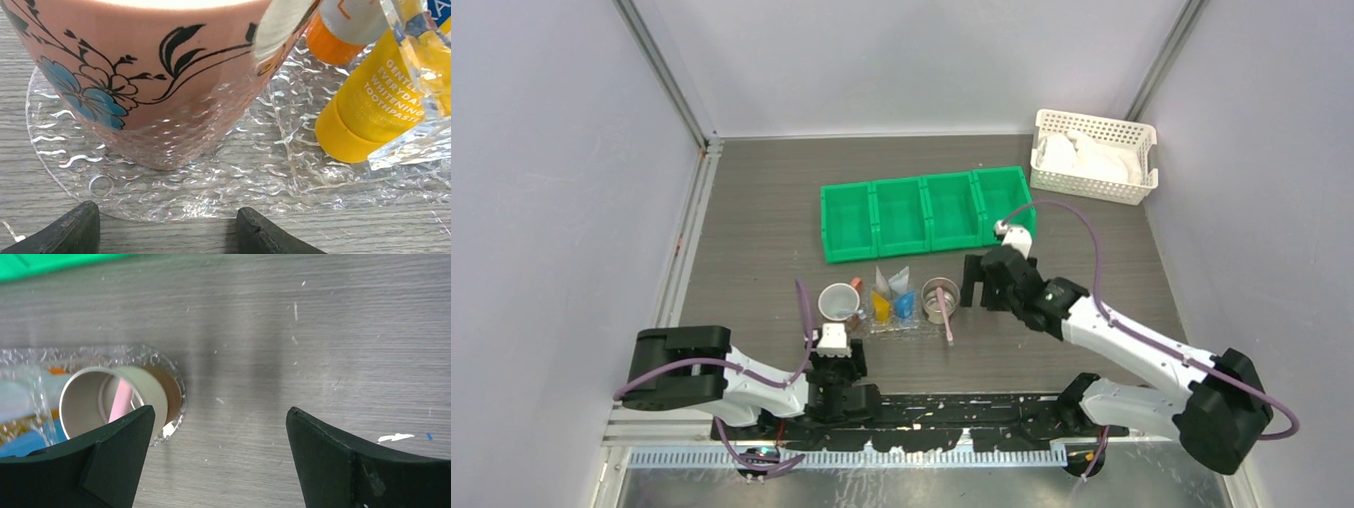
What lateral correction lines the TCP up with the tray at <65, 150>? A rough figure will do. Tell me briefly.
44 mm to the left, more or less.

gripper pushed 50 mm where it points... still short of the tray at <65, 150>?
No

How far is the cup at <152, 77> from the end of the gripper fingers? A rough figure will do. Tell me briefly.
Looks like 85 mm.

